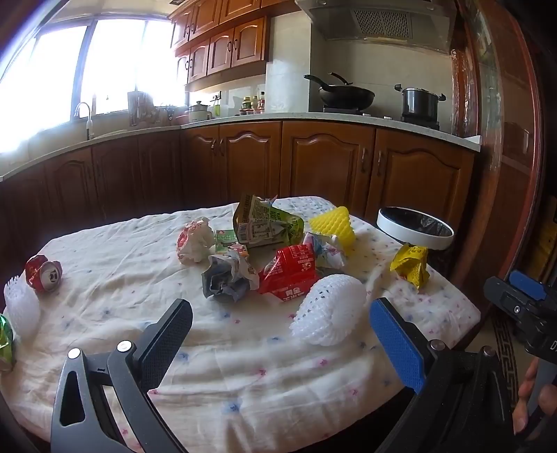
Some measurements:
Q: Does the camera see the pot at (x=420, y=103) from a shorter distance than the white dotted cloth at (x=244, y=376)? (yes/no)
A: No
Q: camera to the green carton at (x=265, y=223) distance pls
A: About 37.2 centimetres
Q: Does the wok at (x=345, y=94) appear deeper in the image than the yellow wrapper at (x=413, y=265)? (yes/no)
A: Yes
